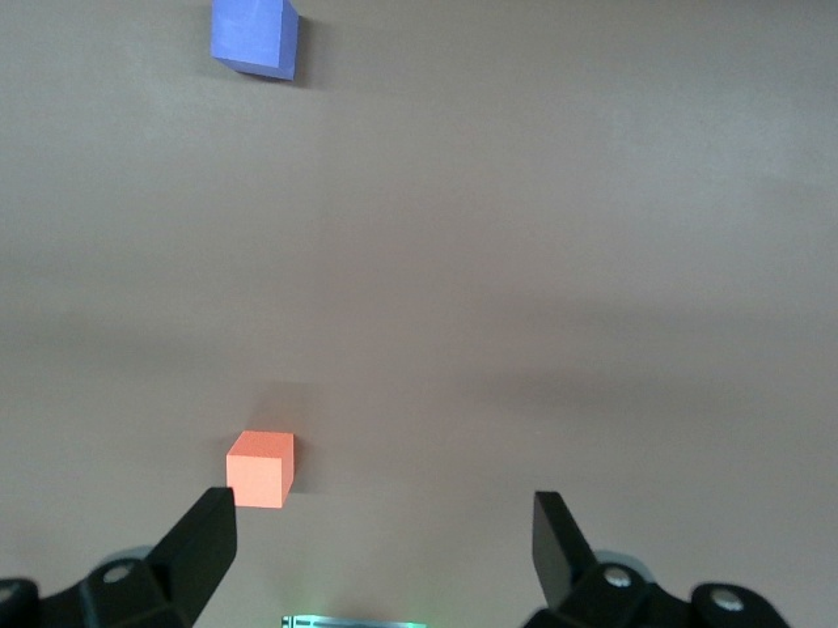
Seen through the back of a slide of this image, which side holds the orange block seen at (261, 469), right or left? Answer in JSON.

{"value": "right"}

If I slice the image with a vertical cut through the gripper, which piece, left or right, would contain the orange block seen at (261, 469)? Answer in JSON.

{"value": "left"}

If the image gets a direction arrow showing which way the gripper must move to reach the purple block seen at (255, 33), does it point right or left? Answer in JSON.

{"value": "left"}

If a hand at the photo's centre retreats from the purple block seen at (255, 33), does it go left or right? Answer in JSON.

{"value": "right"}

